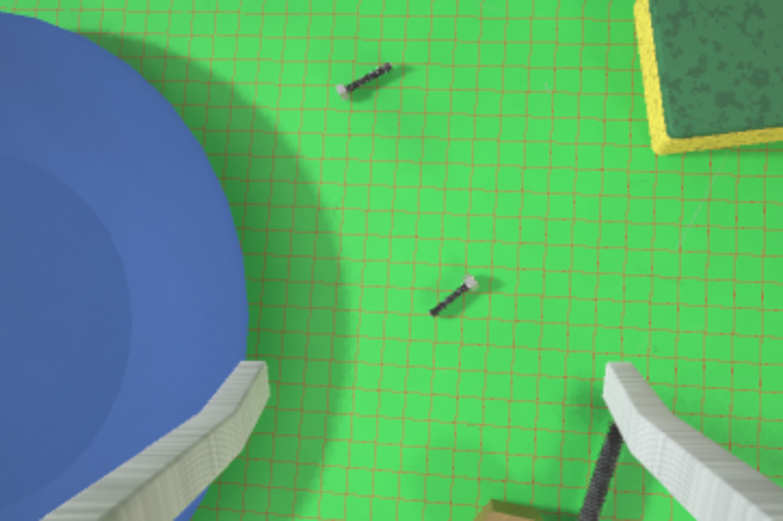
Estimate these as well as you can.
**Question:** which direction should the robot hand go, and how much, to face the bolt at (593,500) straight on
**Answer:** Translate 5.8 cm to the right and 6.0 cm down.

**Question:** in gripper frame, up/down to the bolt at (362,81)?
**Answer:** I'd say 8.4 cm up.

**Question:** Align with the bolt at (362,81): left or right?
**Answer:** Left, judging by the image.

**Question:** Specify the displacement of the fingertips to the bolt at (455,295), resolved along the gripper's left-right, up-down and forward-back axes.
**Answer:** Roughly 0.7 cm to the right, 0.5 cm up and 5.9 cm forward.

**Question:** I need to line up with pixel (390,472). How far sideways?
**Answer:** For pixel (390,472): 1.8 cm to the left.

